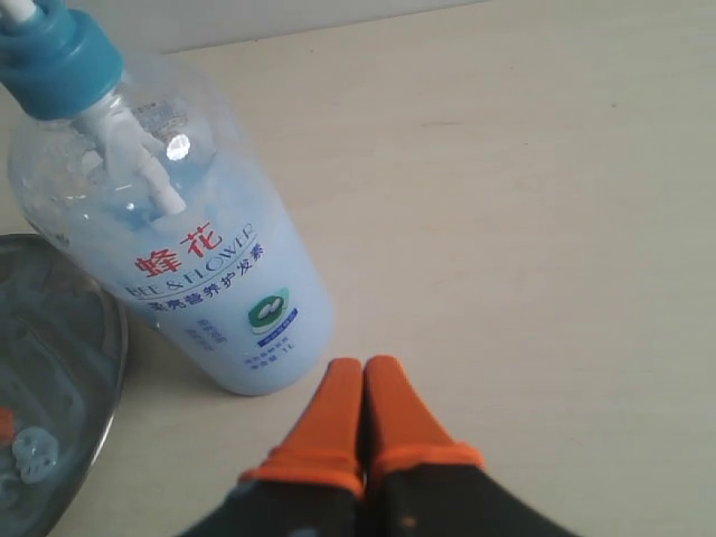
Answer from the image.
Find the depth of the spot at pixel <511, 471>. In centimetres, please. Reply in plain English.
In this image, the depth of the spot at pixel <511, 471> is roughly 27.2 centimetres.
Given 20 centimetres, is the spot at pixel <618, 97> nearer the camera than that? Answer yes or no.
no
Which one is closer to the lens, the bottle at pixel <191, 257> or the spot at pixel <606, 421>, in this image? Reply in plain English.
Between the spot at pixel <606, 421> and the bottle at pixel <191, 257>, the nearer to the camera turns out to be the bottle at pixel <191, 257>.
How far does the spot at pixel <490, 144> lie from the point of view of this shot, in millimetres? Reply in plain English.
Measured from the camera, the spot at pixel <490, 144> is 391 millimetres away.
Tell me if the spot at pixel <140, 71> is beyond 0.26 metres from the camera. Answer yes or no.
no
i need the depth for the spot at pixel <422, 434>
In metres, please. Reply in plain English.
The distance from the camera to the spot at pixel <422, 434> is 0.085 metres.
